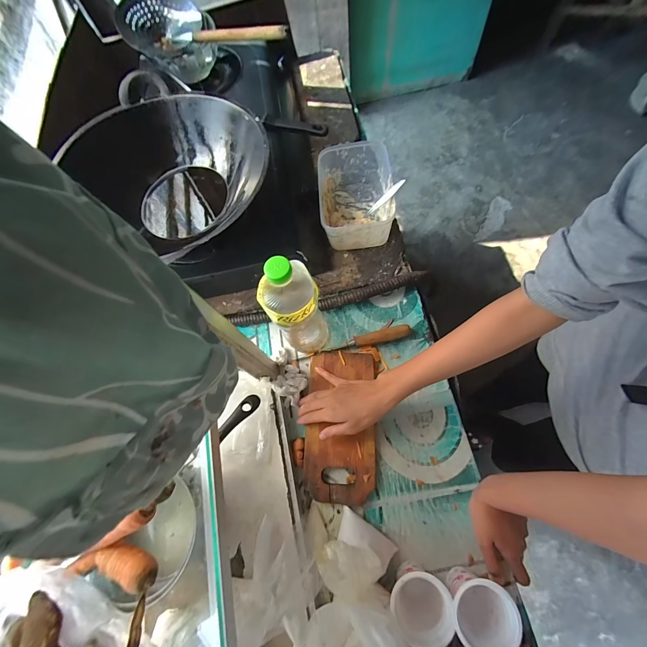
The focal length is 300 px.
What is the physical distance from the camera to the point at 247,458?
465mm

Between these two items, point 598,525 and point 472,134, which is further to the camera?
point 472,134

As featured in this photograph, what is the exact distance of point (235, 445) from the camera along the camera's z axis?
47.4 cm

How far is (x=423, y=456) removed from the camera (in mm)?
471

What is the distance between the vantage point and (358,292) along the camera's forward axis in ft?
1.780

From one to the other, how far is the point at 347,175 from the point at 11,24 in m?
0.612

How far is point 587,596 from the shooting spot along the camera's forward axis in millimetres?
963

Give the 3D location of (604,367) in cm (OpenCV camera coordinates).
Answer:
(45.2, 7.0, 47.9)

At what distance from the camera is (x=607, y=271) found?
25.1 centimetres

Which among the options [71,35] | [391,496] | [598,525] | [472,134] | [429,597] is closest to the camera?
[598,525]

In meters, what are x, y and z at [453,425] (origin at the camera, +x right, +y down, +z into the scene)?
(0.209, 0.164, 0.482)

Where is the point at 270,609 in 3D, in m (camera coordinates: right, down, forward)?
(-0.058, 0.309, 0.322)

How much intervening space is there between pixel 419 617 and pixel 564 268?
439 mm

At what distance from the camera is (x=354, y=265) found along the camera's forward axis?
1.948 feet

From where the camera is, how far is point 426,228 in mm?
1517

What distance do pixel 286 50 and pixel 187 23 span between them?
0.226m

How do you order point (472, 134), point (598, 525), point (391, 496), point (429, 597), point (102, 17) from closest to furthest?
point (598, 525) → point (429, 597) → point (391, 496) → point (102, 17) → point (472, 134)

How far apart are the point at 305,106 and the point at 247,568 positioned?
38.33 inches

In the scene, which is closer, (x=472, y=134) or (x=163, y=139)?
(x=163, y=139)

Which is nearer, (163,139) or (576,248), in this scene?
(576,248)

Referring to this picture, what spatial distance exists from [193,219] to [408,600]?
46.20 inches

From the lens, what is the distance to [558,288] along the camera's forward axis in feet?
0.933

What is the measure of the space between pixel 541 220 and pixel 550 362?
124.4 cm
